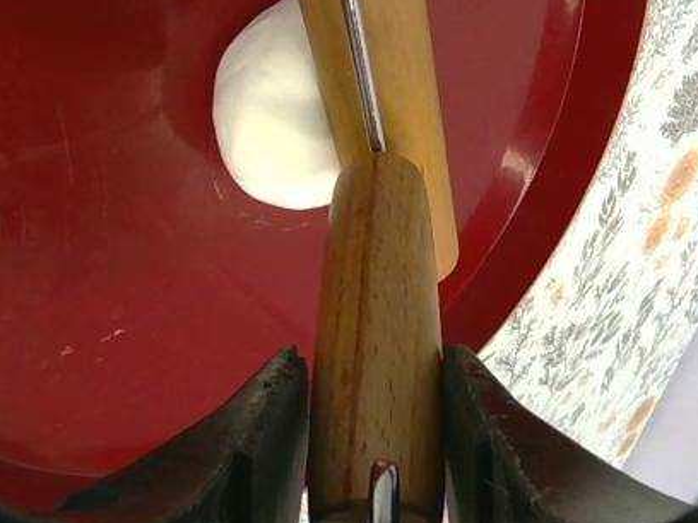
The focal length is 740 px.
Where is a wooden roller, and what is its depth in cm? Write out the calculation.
Position in the image: (380, 346)
Edges: (317, 350), (440, 350)
Apparent size = 440 − 317 = 123 px
True size ≈ 2.2 cm
Distance = focal length × true size / apparent size = 740 × 2.2 / 123 = 13.2 cm
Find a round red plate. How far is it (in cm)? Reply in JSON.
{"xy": [28, 286], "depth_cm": 20.5}
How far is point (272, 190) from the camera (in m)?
0.220
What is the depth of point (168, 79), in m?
0.201
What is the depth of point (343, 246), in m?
0.148
